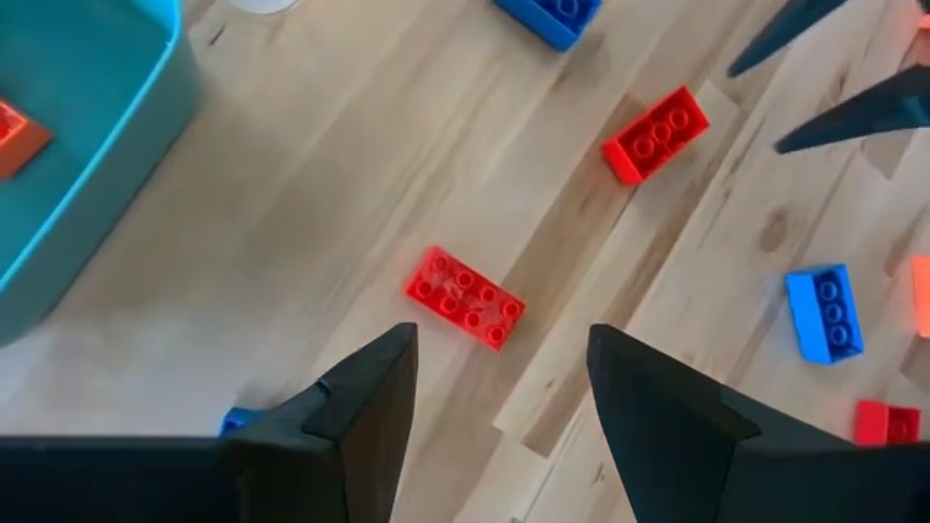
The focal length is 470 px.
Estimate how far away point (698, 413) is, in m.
0.066
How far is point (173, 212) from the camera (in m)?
0.247
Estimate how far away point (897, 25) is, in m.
0.368
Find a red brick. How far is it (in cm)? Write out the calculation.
Location: (465, 295)
Edge pixels: (415, 267), (511, 329)
Size in the image = sqrt((511 - 415)^2 + (329 - 267)^2) = 114 px
True size ≈ 6.7 cm
Depth = focal length * true size / size in the image = 470 * 6.7 / 114 = 27.6 cm
